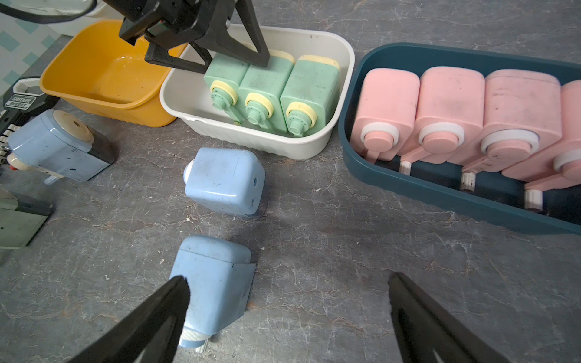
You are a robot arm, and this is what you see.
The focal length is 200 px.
Input: Need the vertical delta between the gripper's pointing axis and the yellow bin at 93,104 in tool coordinates. Answer in mm.
Output: 43 up
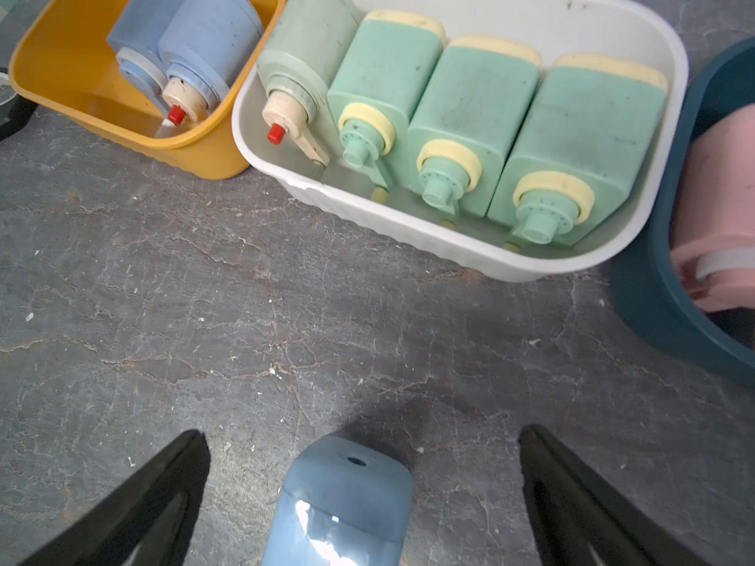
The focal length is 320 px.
Input: Need the vertical delta between the gripper's pointing axis and the loose blue sharpener in tool coordinates. Answer in mm.
Output: 44 down
